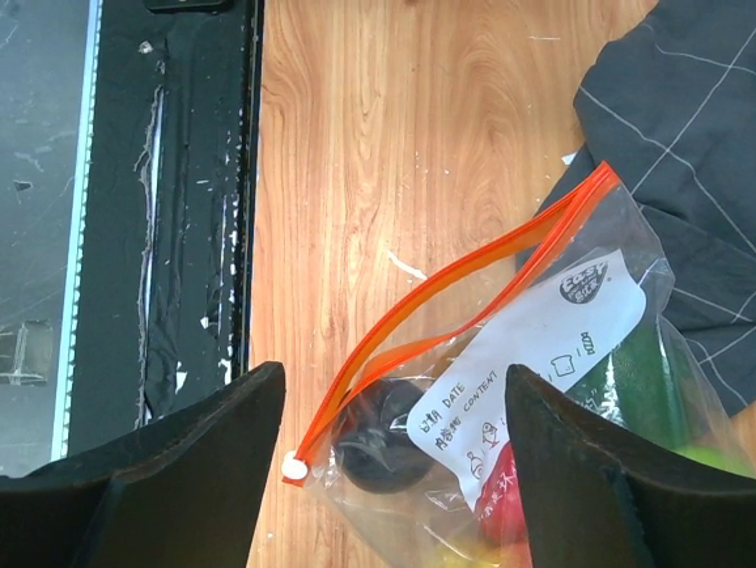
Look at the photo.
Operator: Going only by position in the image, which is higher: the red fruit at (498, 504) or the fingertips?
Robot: In the image, the fingertips appear higher than the red fruit at (498, 504).
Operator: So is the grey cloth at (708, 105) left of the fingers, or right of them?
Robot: Measured against the claw, the grey cloth at (708, 105) lies right.
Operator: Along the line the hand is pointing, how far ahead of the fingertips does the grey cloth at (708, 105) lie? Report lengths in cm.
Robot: The approach-axis offset between the TCP and the grey cloth at (708, 105) is 21.3cm.
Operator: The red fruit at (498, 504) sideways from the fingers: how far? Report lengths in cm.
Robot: Seen from the wrist camera, the red fruit at (498, 504) is offset from the fingertips by 4.4cm to the right.
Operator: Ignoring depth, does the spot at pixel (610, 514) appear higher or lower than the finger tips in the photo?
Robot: The spot at pixel (610, 514) is lower in the photo.
